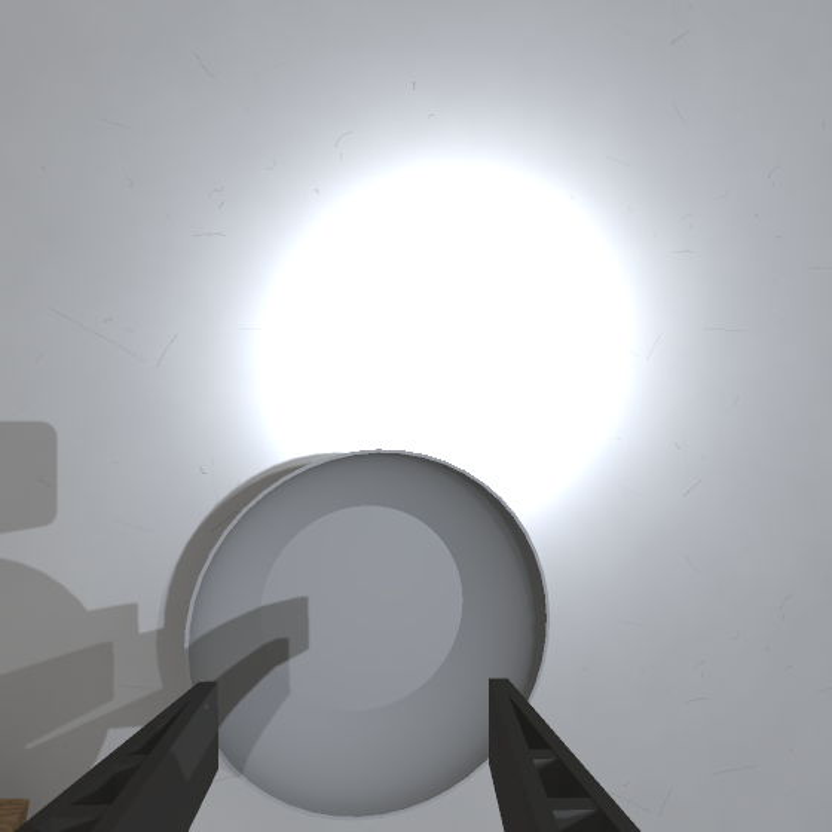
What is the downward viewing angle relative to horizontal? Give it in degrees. 76°
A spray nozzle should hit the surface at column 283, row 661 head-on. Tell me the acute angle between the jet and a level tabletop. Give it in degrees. 89°
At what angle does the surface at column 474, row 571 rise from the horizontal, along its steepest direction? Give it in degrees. 41°
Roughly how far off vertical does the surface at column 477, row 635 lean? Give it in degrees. 48°
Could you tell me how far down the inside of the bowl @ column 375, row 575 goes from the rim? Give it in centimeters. 3 cm
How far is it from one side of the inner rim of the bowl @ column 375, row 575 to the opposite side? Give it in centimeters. 11 cm
